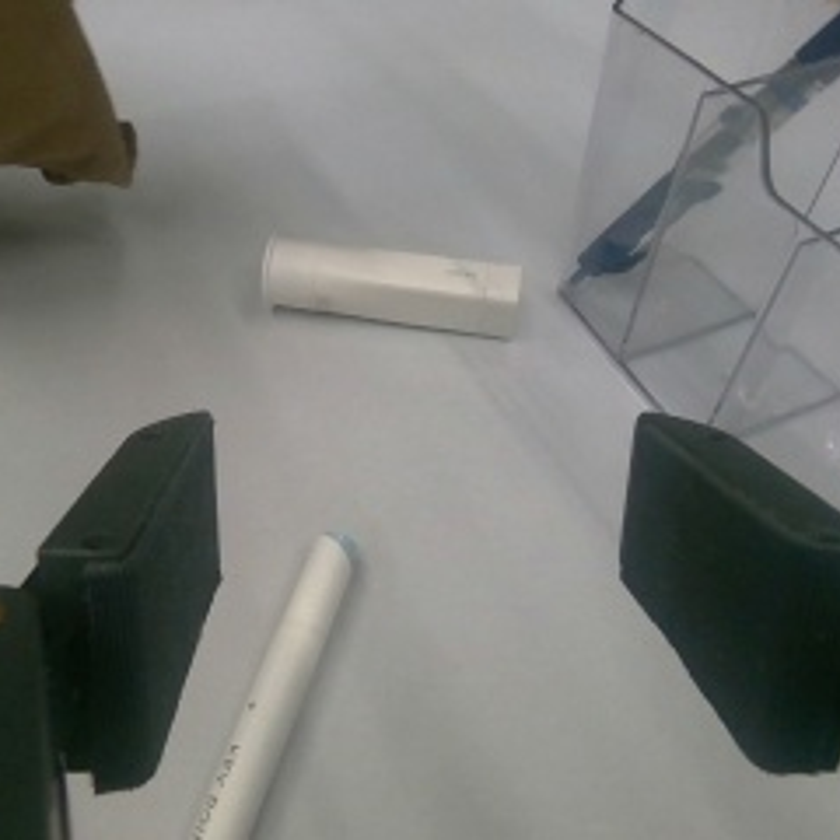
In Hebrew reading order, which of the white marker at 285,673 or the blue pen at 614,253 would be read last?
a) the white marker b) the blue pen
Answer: a
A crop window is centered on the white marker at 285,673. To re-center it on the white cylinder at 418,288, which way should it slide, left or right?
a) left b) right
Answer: b
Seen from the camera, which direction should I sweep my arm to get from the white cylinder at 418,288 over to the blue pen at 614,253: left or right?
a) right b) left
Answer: a
